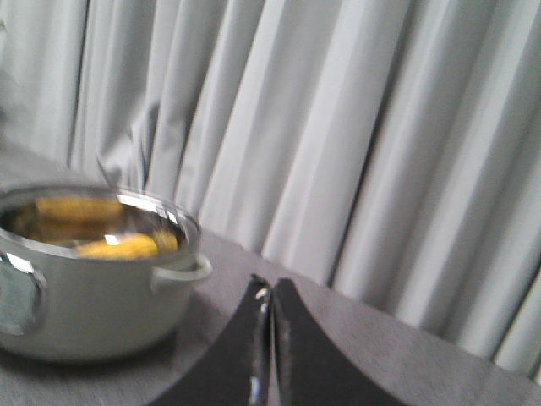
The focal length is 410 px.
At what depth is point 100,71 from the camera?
1.03m

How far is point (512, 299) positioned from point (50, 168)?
42.26 inches

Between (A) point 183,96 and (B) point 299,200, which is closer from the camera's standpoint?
(B) point 299,200

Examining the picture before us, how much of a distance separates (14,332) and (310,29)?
68.5 cm

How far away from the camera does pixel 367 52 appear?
71.7cm

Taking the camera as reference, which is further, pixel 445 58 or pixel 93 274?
pixel 445 58

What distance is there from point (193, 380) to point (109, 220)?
57.2cm

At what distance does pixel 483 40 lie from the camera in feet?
2.27

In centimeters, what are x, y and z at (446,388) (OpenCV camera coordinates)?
(23.9, 26.8, 57.7)

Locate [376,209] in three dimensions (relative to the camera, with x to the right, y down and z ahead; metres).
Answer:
(0.186, 0.027, 0.749)

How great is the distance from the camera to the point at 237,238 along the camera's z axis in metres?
0.91

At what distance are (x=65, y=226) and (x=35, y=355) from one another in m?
0.20

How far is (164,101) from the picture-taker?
0.95 m

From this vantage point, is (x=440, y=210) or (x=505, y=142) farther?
(x=440, y=210)

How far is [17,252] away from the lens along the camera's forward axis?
0.38 meters

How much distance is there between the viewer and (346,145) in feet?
2.47

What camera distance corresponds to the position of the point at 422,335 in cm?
70.5

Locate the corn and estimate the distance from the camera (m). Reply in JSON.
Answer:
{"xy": [118, 246], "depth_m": 0.523}
